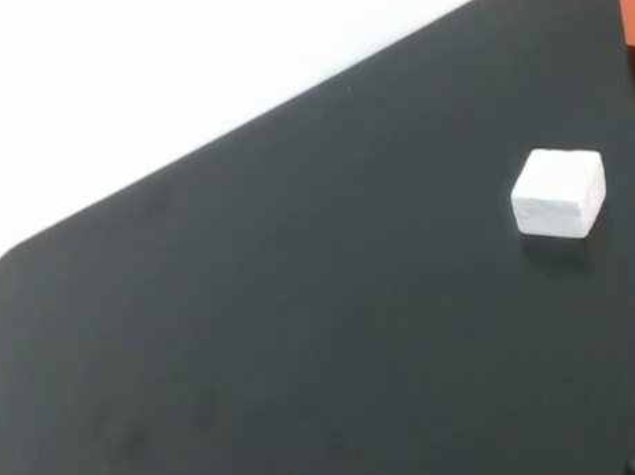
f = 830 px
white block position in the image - (560, 192)
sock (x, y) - not in view
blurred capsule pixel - no blurred capsule visible
